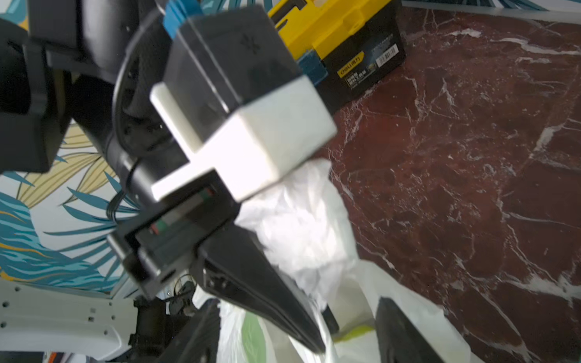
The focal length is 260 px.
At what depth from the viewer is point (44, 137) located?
0.139m

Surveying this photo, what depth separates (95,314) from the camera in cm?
36.5

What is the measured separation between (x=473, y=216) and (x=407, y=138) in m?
0.146

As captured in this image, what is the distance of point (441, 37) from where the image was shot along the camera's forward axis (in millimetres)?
452

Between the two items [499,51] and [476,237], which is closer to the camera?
[476,237]

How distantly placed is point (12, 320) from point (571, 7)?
79.9 centimetres

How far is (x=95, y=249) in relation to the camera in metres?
0.682

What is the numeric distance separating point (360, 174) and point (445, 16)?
323mm

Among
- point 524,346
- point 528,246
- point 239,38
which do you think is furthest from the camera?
point 528,246

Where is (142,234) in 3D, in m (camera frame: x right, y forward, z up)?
(-0.063, 0.115, -0.021)

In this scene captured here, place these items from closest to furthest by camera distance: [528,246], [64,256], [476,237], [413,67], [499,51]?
[528,246], [476,237], [499,51], [413,67], [64,256]

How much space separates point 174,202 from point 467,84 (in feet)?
1.488

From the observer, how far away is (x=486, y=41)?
401mm

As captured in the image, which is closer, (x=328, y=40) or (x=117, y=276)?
(x=328, y=40)

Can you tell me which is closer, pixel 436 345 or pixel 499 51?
pixel 436 345

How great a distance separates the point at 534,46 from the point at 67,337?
0.715m

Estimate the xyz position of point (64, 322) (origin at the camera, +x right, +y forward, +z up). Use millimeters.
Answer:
(-271, 334, -156)

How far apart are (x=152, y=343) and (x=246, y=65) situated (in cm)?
47.2

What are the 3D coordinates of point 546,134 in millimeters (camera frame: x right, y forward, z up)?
(318, 315, 55)

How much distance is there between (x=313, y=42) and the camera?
0.401m

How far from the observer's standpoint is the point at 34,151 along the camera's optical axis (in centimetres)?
14.0

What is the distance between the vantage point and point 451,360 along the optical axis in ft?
0.587

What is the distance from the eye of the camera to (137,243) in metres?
0.117
